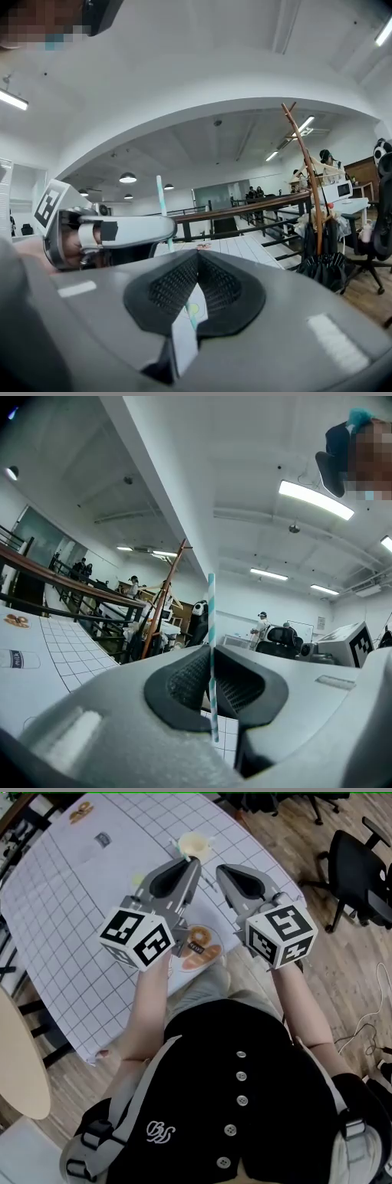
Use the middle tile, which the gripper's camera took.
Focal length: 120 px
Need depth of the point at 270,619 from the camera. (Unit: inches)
The camera is 152.1 in from the point at 270,619.
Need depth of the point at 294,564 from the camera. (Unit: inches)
The camera is 115.3 in from the point at 294,564.
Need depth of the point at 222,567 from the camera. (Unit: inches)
The camera is 185.4 in from the point at 222,567.
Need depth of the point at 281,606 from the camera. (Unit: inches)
The camera is 152.0 in from the point at 281,606.
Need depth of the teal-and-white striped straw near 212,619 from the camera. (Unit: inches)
The camera is 3.9 in from the teal-and-white striped straw near 212,619.
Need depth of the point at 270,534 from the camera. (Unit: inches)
The camera is 93.8 in from the point at 270,534.
